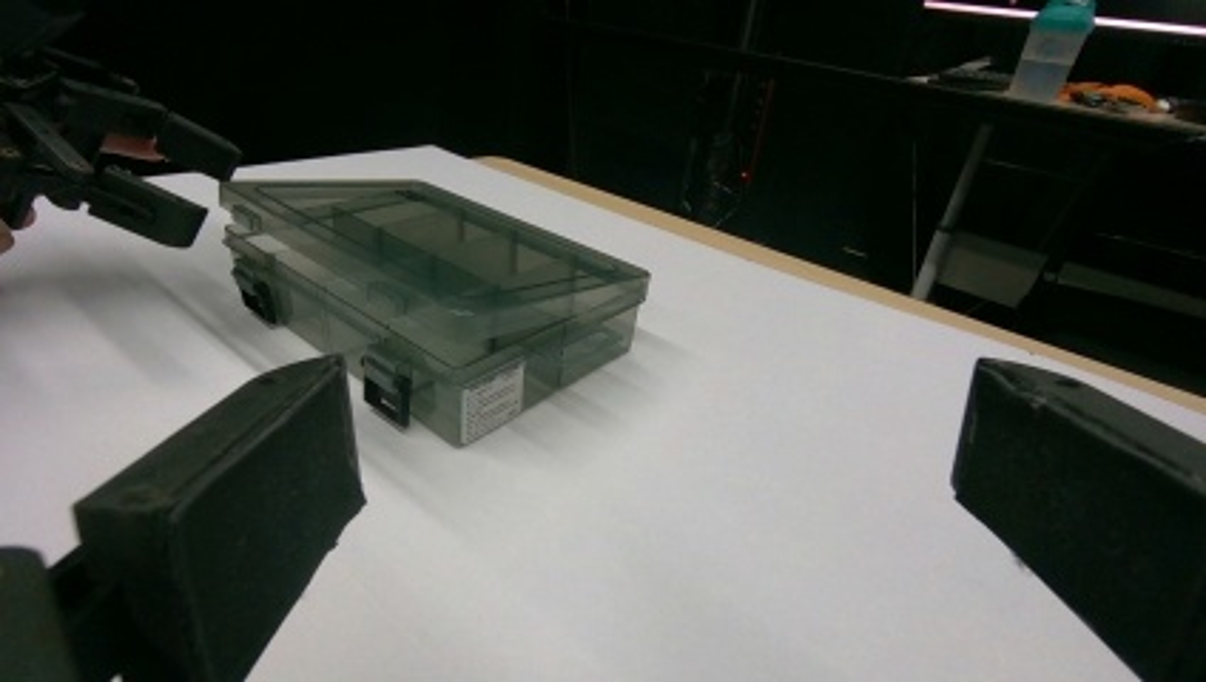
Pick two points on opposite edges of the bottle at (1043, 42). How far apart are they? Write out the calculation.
Real size ≈ 8.7 cm
Edges: (1027, 34), (1075, 59)
Size in pixels = √((1075 - 1027)² + (59 - 34)²) = 54 px
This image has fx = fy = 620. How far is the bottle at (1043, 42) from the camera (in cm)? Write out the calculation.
Depth = focal length · real size / size in pixels = 620 · 8.7 / 54 = 99.9 cm
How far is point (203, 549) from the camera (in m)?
0.056
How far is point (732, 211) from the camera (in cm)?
213.9
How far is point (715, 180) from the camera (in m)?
2.014
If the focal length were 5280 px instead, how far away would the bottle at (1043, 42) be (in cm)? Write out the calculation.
Depth = focal length · real size / size in pixels = 5280 · 8.7 / 54 = 850.7 cm
